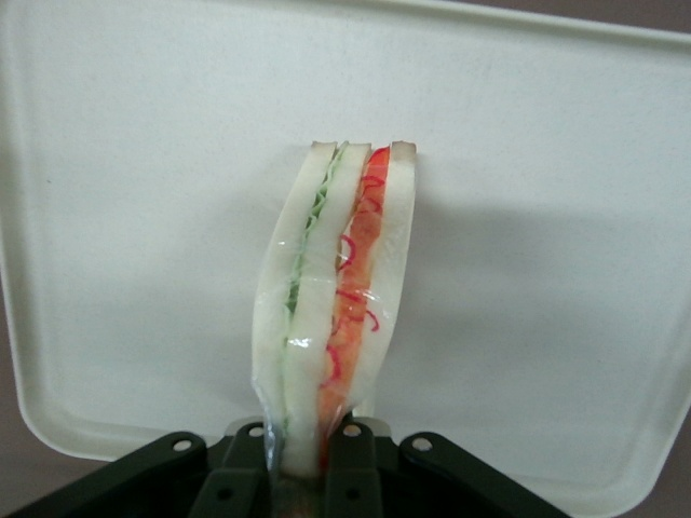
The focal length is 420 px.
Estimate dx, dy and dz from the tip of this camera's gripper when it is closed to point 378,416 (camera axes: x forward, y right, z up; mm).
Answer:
(89, 30, -39)

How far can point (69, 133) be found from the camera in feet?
0.681

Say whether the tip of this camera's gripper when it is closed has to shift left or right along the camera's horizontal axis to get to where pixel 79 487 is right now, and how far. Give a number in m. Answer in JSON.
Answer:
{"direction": "left", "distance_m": 0.049}

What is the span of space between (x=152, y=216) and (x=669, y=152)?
10.24 inches

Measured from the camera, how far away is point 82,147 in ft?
0.688

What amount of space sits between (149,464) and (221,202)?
141 millimetres

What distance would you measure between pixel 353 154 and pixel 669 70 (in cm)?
15.1

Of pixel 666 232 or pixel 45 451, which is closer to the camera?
pixel 666 232

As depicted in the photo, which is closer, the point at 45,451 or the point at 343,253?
the point at 343,253

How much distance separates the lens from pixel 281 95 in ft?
0.653

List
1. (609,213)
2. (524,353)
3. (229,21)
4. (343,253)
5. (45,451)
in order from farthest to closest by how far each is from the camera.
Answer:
(45,451) > (524,353) > (609,213) > (229,21) > (343,253)

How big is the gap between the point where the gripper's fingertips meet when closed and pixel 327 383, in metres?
0.052

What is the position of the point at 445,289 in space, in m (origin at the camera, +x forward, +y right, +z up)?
(0.226, 0.052, -0.014)

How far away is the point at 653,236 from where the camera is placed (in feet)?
0.700

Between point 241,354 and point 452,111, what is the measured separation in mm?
173

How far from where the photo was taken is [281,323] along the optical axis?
122mm

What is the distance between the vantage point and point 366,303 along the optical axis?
0.418 ft

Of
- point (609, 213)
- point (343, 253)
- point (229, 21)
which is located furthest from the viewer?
point (609, 213)

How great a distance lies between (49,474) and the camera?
27.7cm

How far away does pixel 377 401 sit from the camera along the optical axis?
250 millimetres

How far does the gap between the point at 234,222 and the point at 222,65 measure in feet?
0.248

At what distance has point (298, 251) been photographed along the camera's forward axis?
137 millimetres

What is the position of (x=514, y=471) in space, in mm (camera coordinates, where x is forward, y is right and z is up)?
(262, 104, -130)

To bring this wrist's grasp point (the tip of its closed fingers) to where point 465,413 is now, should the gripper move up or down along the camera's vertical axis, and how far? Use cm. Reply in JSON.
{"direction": "down", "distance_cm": 3.7}

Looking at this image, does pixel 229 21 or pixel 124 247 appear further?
pixel 124 247

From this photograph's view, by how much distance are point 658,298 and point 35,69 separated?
1.101 ft

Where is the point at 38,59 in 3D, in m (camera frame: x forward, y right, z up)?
(0.198, -0.147, 0.097)
